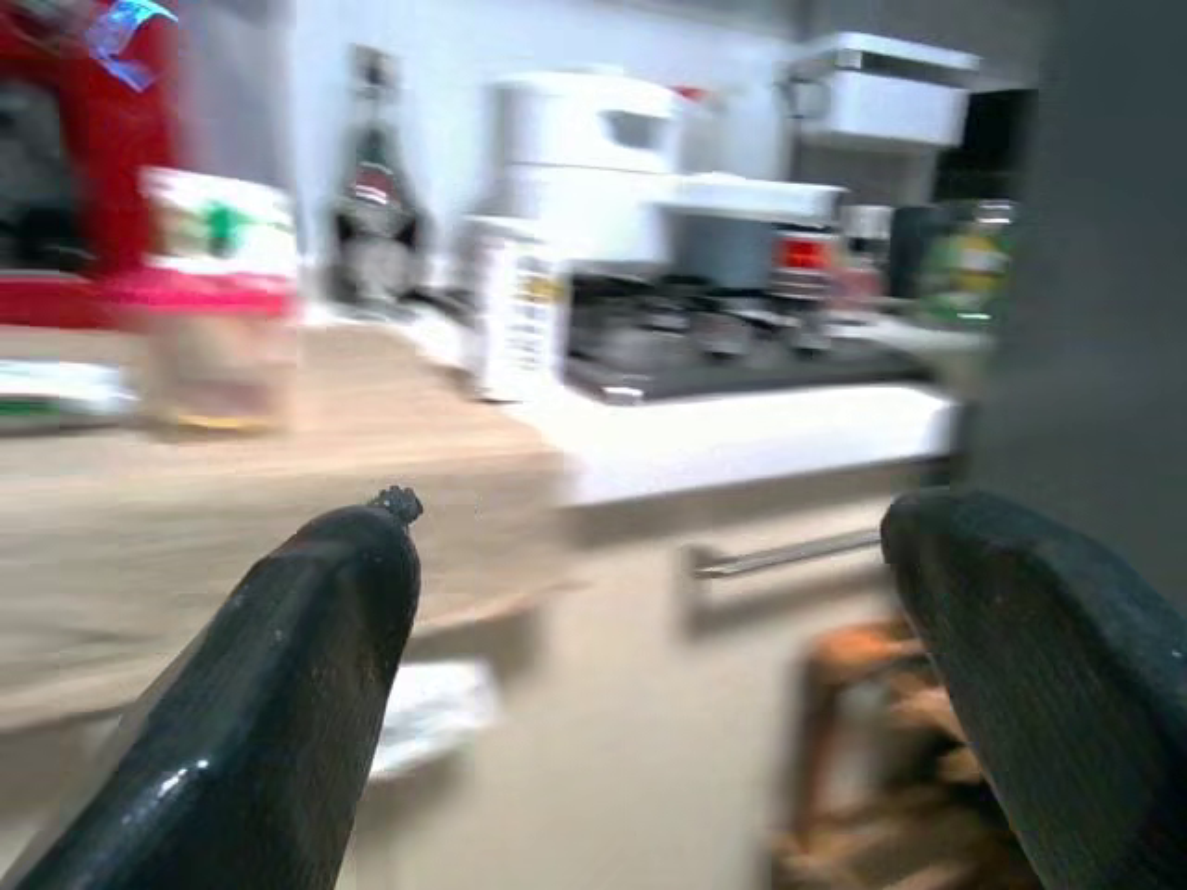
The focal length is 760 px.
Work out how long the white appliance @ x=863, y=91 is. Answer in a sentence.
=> I'd put the white appliance @ x=863, y=91 at 24.2 centimetres.
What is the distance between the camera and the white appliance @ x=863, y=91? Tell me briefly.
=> 92.9 centimetres or so.
